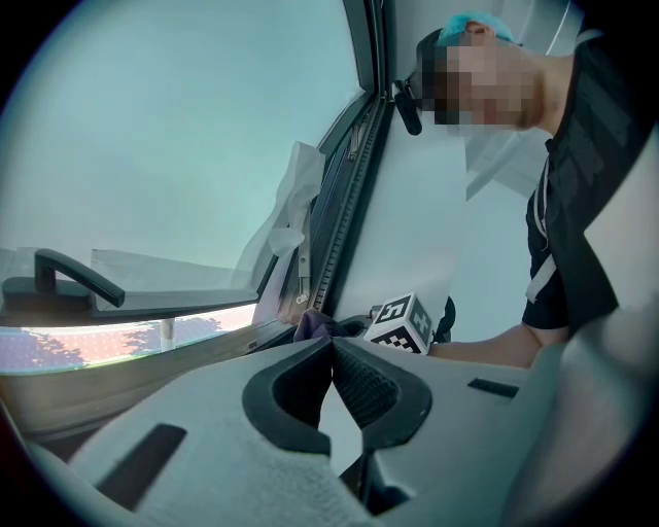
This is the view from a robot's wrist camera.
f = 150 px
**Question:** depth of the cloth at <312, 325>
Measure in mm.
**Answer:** Roughly 265 millimetres.

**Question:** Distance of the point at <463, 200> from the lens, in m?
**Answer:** It's about 0.332 metres away.

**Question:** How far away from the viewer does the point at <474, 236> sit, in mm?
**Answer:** 322 millimetres.

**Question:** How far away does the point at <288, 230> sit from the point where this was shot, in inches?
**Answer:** Its depth is about 13.7 inches.

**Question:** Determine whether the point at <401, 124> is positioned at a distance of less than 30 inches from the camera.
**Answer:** yes

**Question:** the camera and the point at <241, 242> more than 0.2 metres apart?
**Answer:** yes

